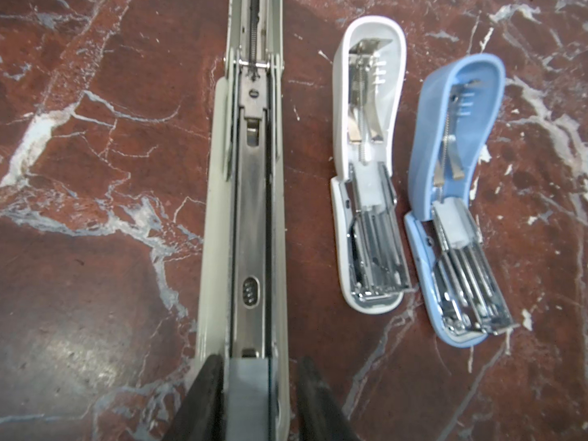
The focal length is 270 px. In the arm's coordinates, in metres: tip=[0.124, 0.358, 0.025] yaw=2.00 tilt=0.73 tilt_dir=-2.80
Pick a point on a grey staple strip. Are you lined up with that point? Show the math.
Grey staple strip: at (250, 387)
Spot straight below the gripper: (252, 368)
Offset right in the picture ≈ -0.002 m
Offset up in the picture ≈ -0.001 m
Picture right, in the arm's axes = (cos(yaw), sin(yaw)) = (cos(2.00), sin(2.00)) = (-0.416, 0.909)
Picture up, in the arm's axes = (-sin(yaw), cos(yaw)) = (-0.909, -0.416)
Move = offset right × picture right + offset up × picture up = -0.002 × (-0.416, 0.909) + (-0.001) × (-0.909, -0.416) = (0.002, -0.001) m
Goal = tip + move = (0.124, 0.358) + (0.002, -0.001) = (0.126, 0.357) m
Distance to move = √(0.002² + (-0.001)²) = 0.002 m
Lined up (within 0.02 m)? 0.002 < 0.02, so yes
